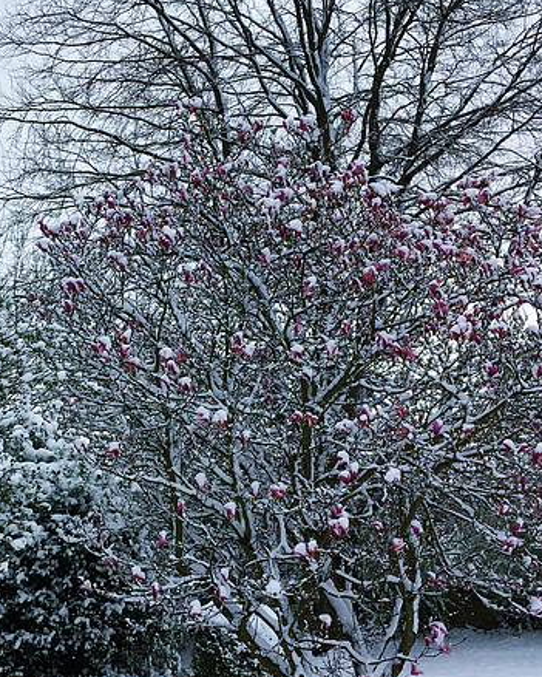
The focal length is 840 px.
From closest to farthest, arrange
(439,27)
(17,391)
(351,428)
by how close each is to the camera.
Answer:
(351,428) → (17,391) → (439,27)

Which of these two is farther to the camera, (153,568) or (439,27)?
(439,27)

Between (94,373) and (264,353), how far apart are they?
3.84ft

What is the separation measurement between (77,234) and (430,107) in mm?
4883

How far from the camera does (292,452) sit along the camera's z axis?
5453 millimetres

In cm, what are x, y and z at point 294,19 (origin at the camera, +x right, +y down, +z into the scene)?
(29, -400, 1050)

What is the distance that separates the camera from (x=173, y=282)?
6072 mm

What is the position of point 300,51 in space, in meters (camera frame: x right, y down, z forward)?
(0.33, -3.27, 9.56)

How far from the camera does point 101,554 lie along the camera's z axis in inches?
262

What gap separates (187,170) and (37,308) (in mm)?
1737

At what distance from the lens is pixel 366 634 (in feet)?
24.1

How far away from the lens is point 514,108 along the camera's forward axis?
877 cm

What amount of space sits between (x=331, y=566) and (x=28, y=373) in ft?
8.78

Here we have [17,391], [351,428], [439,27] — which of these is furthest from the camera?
[439,27]

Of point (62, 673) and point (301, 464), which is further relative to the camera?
point (62, 673)

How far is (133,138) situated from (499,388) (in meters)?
6.27

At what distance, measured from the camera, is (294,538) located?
618 centimetres

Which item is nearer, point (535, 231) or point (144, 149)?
point (535, 231)

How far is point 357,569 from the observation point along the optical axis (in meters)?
8.61

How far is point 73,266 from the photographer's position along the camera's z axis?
5.68m

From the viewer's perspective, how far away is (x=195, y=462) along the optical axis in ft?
18.7

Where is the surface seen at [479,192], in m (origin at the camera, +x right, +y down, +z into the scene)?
(1.30, -0.91, 5.24)

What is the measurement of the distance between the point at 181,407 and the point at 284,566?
9.81ft
